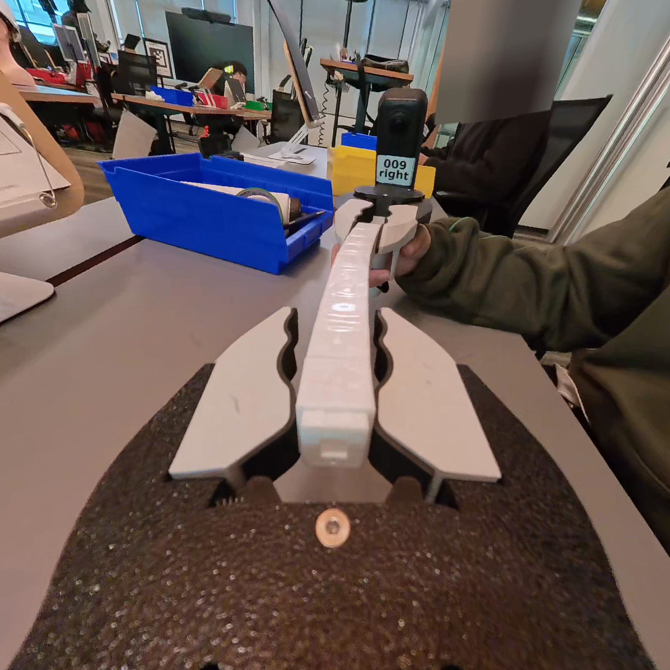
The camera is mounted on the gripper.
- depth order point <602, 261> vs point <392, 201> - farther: Point <602, 261>.
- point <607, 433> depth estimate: 10.2 in.
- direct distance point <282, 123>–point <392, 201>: 174.7 in.
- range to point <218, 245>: 16.5 in.
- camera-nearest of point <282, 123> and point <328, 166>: Point <328, 166>.
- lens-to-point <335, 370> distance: 3.0 in.
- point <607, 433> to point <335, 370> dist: 12.7 in.
